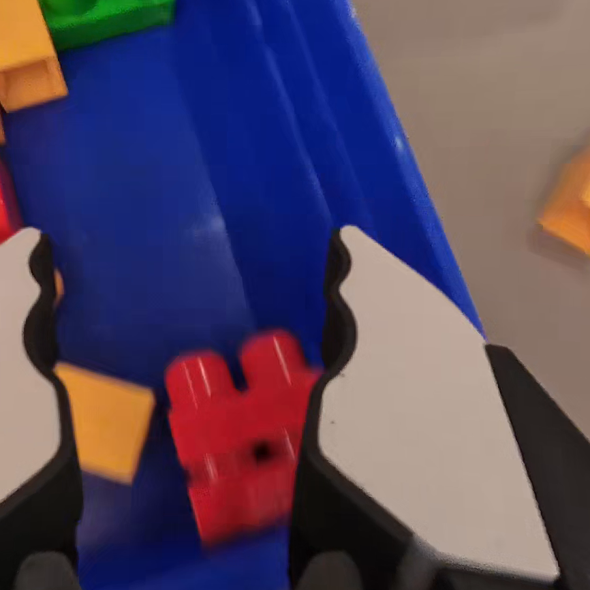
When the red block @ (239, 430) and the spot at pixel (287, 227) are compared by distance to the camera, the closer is the red block @ (239, 430).
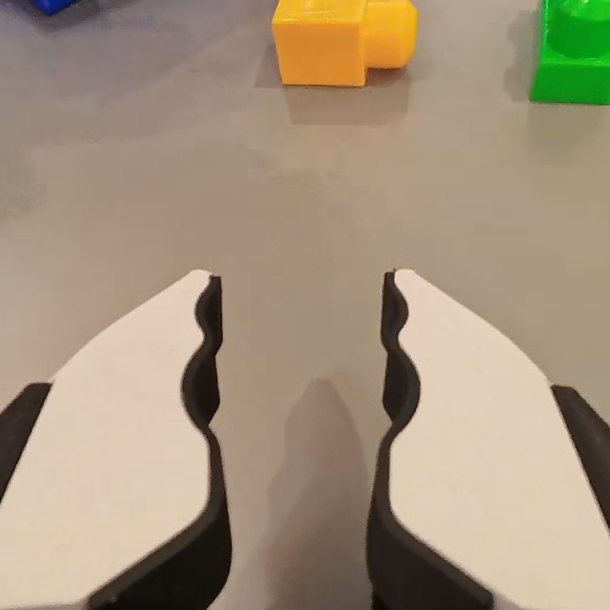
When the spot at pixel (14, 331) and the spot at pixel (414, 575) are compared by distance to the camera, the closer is the spot at pixel (414, 575).
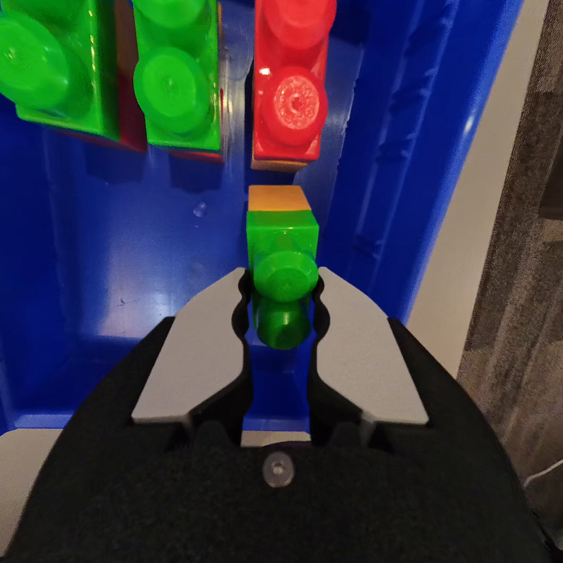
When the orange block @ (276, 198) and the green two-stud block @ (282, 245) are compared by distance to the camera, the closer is the green two-stud block.
